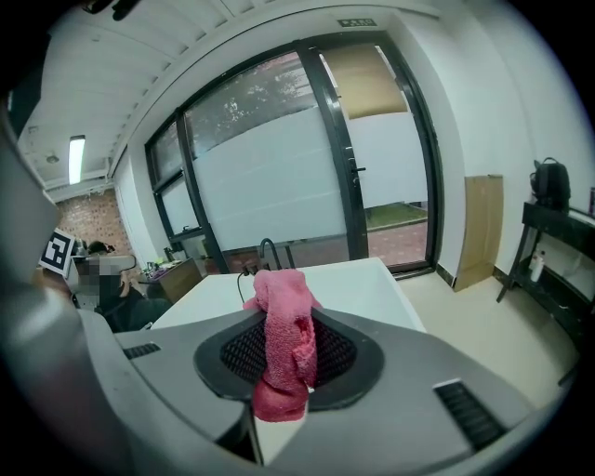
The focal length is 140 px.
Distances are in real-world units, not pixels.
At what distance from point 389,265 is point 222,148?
212.8cm

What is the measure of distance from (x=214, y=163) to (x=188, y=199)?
0.580 m

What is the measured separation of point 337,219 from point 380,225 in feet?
1.397

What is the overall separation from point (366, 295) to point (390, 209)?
0.800 m

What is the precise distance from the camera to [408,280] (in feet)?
3.924

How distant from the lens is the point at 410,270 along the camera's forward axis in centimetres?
125.6

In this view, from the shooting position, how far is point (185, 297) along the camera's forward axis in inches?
34.16

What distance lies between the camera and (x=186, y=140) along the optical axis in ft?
3.859

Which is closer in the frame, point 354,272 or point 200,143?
point 354,272

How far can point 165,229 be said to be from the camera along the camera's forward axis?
5.336 feet

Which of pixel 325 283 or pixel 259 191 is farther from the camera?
pixel 259 191

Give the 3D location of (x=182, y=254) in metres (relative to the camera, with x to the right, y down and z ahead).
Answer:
(-1.176, 0.180, 1.220)

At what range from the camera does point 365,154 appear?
3.295 feet

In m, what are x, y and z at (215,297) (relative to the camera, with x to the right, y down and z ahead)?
(-0.688, 0.522, 1.046)

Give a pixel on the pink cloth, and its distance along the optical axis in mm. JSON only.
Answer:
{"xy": [284, 348], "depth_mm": 77}

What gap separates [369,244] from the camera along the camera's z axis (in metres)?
1.304

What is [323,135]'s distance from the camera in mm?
1010
